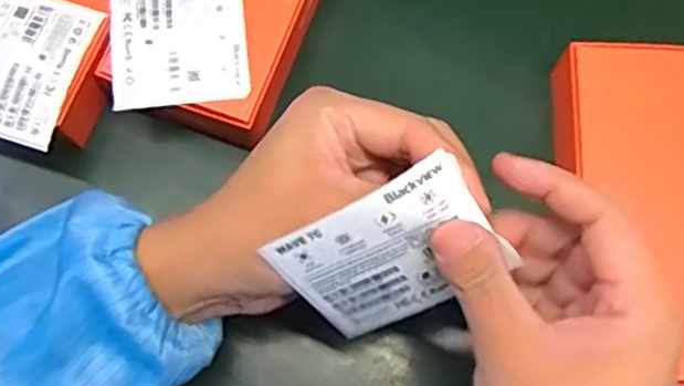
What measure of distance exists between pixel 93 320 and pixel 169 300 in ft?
0.108

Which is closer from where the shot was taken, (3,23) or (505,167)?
(505,167)

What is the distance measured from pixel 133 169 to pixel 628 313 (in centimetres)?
28.9

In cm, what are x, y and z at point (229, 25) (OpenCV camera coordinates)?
(-6.2, -9.1, 39.7)

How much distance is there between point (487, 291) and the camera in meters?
0.264

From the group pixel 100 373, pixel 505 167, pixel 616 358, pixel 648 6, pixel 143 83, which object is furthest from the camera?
pixel 648 6

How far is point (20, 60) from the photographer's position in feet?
1.287

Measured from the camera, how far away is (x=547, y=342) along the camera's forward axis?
258 millimetres

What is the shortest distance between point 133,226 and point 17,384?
83 millimetres

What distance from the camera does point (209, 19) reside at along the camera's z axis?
0.397 metres

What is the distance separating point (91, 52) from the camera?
395 mm

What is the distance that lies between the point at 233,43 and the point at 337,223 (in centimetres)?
16.6

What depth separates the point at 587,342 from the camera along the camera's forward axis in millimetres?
255

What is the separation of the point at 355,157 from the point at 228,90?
116mm

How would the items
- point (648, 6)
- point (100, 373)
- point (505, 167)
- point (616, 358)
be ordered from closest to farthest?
point (616, 358), point (505, 167), point (100, 373), point (648, 6)

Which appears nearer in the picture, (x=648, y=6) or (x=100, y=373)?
(x=100, y=373)

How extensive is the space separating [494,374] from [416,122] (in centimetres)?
10.4

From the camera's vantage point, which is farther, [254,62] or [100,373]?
[254,62]

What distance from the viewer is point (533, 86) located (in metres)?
0.428

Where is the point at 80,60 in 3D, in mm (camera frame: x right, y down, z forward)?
(-142, -72, 396)

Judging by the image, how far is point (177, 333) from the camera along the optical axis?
1.035 ft

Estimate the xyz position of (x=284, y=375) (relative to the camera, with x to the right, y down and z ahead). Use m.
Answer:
(-0.031, 0.098, 0.390)

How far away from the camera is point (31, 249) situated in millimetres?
339
